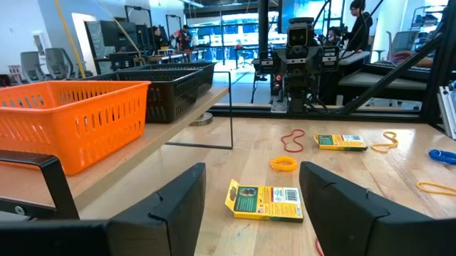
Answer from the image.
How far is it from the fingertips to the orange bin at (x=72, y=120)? roughly 13.3 cm
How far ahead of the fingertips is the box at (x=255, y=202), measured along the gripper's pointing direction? Something like 19.5 cm.
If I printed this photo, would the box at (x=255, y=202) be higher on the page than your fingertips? No.
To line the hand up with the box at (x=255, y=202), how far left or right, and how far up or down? It needs 2.8 cm to the right and 16.6 cm down.
